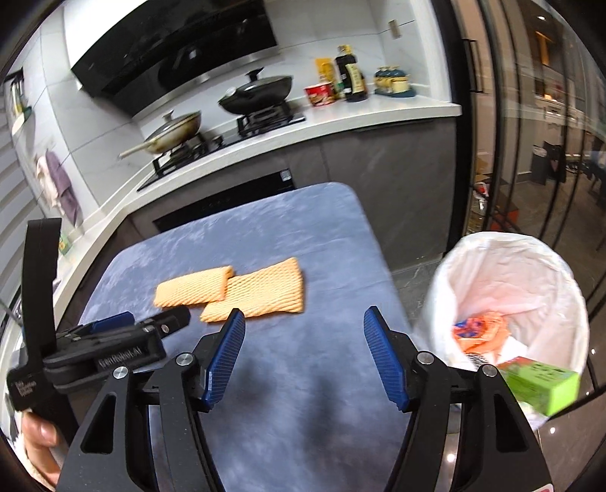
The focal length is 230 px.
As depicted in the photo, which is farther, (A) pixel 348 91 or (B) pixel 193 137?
(B) pixel 193 137

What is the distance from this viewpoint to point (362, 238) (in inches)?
12.52

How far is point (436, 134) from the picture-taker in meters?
0.649

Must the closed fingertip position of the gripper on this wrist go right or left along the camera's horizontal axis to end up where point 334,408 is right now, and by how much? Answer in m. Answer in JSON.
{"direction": "right", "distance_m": 0.024}

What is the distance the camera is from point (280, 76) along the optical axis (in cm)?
71.9

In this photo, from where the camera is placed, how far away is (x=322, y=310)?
0.252 meters

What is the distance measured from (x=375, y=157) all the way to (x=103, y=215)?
1096mm

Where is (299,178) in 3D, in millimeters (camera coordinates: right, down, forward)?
(-20, -249, 751)

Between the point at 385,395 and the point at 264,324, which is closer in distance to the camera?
the point at 385,395

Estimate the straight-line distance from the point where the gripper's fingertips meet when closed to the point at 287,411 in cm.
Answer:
11.8

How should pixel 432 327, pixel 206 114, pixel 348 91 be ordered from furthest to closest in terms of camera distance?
1. pixel 206 114
2. pixel 348 91
3. pixel 432 327

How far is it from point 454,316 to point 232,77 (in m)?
1.304

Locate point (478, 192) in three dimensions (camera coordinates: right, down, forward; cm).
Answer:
(71.9, -25.5, 75.9)

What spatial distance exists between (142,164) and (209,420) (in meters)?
1.353

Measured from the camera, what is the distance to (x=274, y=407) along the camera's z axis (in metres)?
0.183

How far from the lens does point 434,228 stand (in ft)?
3.078

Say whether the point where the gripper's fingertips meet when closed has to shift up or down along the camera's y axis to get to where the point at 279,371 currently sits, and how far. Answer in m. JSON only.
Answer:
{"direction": "down", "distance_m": 0.079}

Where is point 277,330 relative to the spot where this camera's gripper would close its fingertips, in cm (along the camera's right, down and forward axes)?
(-3.1, 4.7, 11.8)

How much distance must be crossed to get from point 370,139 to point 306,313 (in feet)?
2.067

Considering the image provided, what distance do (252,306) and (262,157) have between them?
570 millimetres

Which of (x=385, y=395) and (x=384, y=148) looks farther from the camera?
(x=384, y=148)

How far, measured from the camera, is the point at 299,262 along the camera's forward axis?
31.6cm

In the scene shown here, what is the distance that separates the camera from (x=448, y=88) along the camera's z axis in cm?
57.1

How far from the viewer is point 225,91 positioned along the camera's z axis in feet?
3.131

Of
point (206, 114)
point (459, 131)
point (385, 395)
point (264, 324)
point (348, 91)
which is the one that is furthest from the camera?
point (206, 114)

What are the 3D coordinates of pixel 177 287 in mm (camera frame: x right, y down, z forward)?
(-183, 48, 301)

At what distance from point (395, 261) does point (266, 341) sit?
94.6 centimetres
